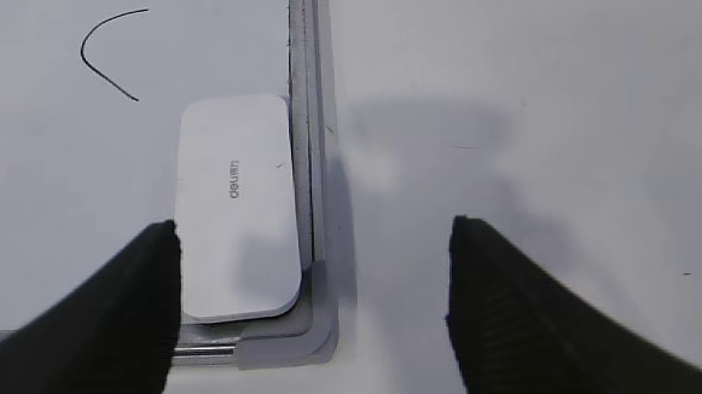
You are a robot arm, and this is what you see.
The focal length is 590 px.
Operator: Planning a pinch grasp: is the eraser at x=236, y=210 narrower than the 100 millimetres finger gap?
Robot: Yes.
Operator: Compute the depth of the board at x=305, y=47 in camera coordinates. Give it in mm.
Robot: 401 millimetres.
